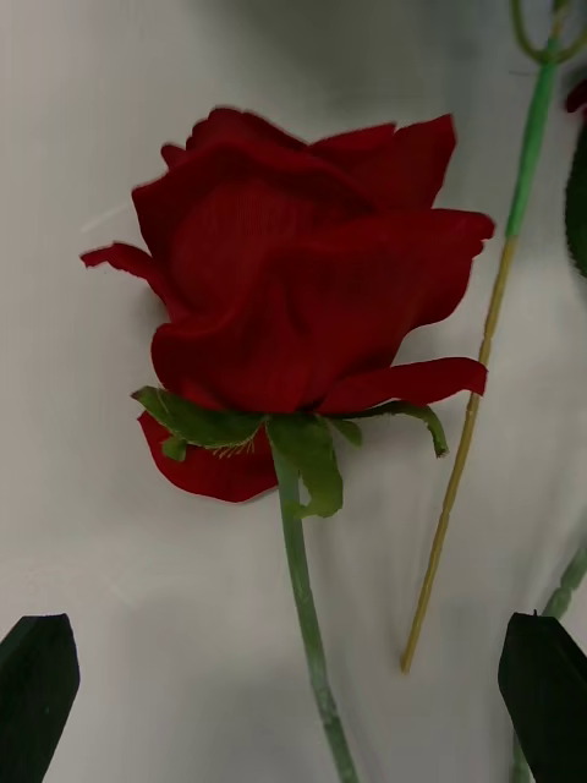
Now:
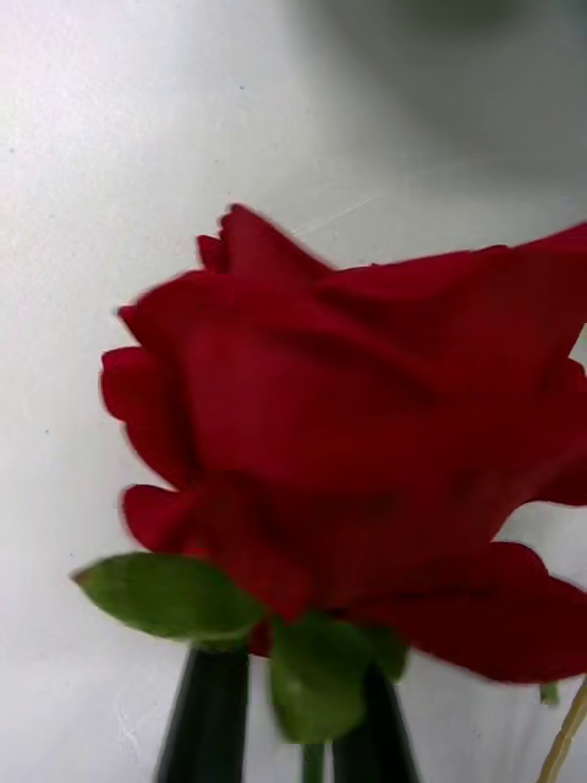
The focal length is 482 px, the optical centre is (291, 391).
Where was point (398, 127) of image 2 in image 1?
[278, 68]
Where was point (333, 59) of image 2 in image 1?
[217, 9]
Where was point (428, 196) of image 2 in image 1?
[308, 125]
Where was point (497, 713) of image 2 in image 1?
[403, 525]
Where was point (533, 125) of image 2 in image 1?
[384, 63]
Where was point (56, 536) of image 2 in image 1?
[29, 438]
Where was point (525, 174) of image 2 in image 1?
[382, 103]
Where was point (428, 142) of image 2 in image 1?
[304, 80]
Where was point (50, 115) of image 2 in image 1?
out of view
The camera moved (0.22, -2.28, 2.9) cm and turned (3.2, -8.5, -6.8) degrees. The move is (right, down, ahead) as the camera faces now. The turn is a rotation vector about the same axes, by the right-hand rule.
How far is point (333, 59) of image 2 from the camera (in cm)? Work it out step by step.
Match in image 1: (217, 9)
Lens distortion: too large to triangulate
Estimated depth: about 12.1 cm
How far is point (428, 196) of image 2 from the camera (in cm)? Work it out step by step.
Match in image 1: (308, 125)
Lens distortion: small
Without the rotation = (308, 125) rotated by (-3.2, 8.5, 6.8) degrees = (409, 162)
Shift in y = 162 - 196 = -34 px
Pixels from centre = 162 - 391 = -229 px
Depth = (focal length * move down - pixels from centre * move ahead) / shift = (482 * (-2.28) - (-229) * 2.9) / (-34) = (-1098.96 - (-664.1)) / (-34) = -434.86 / (-34) = 12.8 cm
